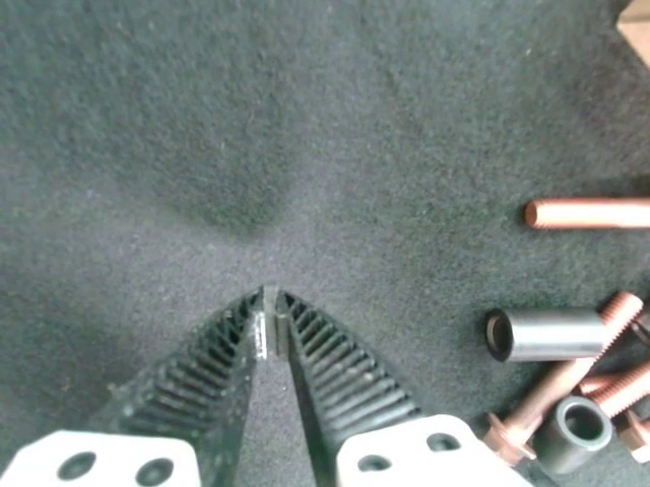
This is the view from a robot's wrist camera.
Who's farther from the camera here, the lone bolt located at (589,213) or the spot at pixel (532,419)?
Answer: The spot at pixel (532,419).
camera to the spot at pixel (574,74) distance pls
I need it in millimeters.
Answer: Roughly 146 millimeters.
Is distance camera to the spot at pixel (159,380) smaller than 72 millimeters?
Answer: No.
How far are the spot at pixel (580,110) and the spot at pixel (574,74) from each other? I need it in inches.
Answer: Roughly 0.5 inches.
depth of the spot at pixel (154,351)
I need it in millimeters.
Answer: Roughly 160 millimeters.
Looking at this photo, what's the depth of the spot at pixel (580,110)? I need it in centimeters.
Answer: Roughly 15.0 centimeters.
